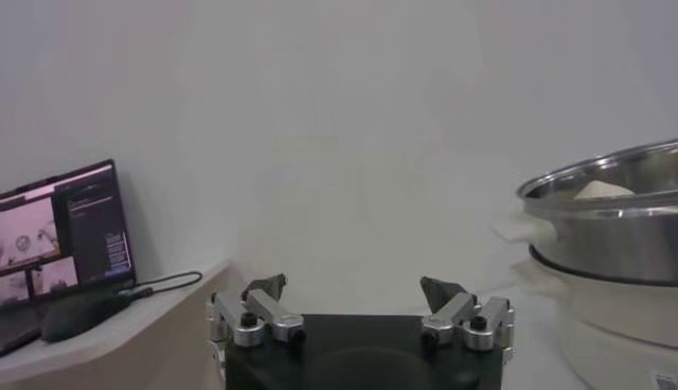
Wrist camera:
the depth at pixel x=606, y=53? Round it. 0.61m
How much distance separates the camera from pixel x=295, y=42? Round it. 0.67m
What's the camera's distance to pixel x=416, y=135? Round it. 0.66m
